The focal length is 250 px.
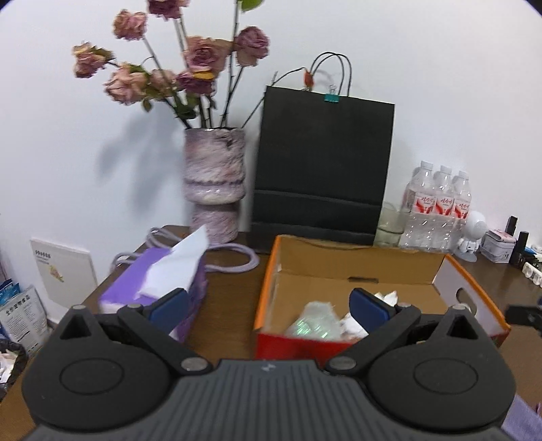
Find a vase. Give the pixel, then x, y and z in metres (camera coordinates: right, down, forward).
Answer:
(215, 186), at (-0.103, -0.078, 0.470)

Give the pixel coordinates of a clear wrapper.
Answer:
(315, 322)

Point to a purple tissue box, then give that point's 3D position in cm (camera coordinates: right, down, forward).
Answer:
(156, 288), at (-12.4, 6.6, 25.3)

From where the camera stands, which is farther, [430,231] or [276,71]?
[430,231]

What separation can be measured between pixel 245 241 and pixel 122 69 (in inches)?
16.75

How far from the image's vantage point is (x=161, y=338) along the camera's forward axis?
69 millimetres

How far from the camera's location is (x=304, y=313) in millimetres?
275

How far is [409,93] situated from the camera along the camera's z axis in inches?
18.60

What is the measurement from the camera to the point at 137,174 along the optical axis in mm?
602

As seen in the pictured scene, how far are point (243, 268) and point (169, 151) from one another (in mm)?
358

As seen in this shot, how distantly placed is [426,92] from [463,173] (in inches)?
8.79

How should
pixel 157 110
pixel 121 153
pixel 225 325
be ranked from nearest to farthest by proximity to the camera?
pixel 225 325 < pixel 157 110 < pixel 121 153

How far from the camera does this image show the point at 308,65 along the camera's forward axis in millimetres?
477

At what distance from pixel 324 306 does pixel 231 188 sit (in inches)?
11.82

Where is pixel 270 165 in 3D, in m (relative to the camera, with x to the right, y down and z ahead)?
(0.002, -0.115, 0.460)

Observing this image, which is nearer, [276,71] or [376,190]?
[376,190]

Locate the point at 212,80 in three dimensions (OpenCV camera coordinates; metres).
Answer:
(-0.089, -0.230, 0.340)

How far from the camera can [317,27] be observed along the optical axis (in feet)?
1.44

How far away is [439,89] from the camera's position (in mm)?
454

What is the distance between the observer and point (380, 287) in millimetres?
414
